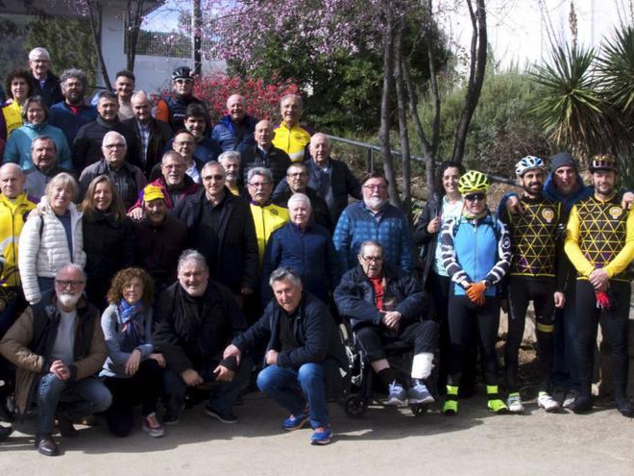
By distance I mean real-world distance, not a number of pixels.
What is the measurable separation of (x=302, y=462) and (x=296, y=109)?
3758 mm

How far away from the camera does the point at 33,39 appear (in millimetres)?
32004

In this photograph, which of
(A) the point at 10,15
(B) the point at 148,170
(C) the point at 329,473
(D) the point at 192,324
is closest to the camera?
(C) the point at 329,473

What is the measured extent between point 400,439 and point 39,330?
255 centimetres

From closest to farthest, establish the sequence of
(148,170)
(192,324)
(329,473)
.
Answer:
(329,473) < (192,324) < (148,170)

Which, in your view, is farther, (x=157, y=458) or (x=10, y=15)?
(x=10, y=15)

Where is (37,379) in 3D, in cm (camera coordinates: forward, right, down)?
(621, -186, 94)

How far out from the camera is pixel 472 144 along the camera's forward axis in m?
13.8

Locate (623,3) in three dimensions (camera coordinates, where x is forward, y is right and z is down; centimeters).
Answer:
(1318, 437, -334)

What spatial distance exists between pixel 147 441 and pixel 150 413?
0.74 ft

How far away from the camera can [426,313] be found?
7150mm

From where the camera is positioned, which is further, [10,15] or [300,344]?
[10,15]

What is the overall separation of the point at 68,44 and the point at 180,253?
1061 inches

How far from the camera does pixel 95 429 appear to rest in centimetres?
663

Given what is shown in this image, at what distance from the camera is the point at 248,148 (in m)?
8.40

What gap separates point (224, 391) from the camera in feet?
22.2

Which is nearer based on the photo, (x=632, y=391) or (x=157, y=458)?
(x=157, y=458)

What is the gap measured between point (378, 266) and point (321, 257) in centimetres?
50

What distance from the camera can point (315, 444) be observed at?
623 cm

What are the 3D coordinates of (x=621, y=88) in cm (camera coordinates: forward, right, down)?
(948, 312, -153)

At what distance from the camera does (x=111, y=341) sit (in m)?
6.54

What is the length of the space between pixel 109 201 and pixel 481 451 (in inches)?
124

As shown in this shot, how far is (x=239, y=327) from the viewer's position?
22.3 ft
